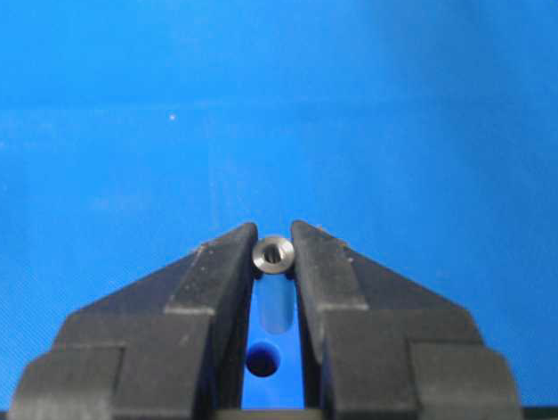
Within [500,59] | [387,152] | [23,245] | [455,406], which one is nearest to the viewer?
[455,406]

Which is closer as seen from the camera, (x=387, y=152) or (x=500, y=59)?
(x=387, y=152)

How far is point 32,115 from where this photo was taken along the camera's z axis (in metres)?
0.321

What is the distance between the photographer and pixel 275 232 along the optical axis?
29.6 cm

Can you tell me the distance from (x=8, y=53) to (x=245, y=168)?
6.36 inches

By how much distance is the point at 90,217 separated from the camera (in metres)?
0.290

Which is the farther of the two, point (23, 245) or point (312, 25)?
point (312, 25)

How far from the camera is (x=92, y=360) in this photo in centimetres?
7.4

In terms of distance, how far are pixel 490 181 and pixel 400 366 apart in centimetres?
27.7

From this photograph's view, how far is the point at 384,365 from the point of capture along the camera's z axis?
74 mm

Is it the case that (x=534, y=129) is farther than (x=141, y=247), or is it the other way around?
(x=534, y=129)

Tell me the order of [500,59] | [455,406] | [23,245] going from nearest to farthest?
1. [455,406]
2. [23,245]
3. [500,59]

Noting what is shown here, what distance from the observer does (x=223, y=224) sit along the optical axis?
0.295 m

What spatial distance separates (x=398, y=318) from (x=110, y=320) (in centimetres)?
4.1

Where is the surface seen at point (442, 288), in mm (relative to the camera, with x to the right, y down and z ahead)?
(82, 39, 288)

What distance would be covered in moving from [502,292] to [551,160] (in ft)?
0.325

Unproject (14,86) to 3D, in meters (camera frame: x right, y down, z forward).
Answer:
(-0.152, -0.071, 0.332)

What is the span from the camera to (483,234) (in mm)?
308

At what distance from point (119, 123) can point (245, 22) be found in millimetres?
114

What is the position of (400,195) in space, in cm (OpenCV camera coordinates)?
(6.6, -0.8, 31.6)

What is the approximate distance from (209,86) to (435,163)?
140 millimetres

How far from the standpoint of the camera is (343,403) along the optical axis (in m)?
0.068

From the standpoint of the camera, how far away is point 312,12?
391mm
